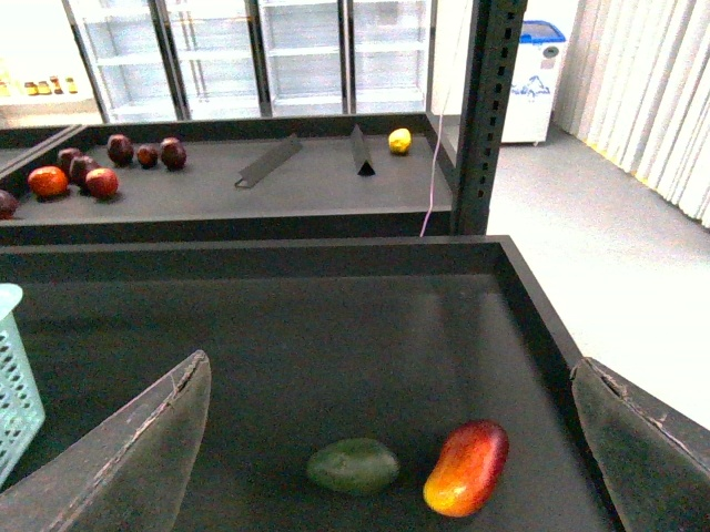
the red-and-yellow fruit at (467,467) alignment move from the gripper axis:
0.107 m to the right / 0.332 m down.
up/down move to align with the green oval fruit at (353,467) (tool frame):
0.342 m down.
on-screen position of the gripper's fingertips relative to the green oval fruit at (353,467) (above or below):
Above.
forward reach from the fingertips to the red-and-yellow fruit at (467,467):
0.215 m.
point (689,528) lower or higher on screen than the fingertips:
Lower.
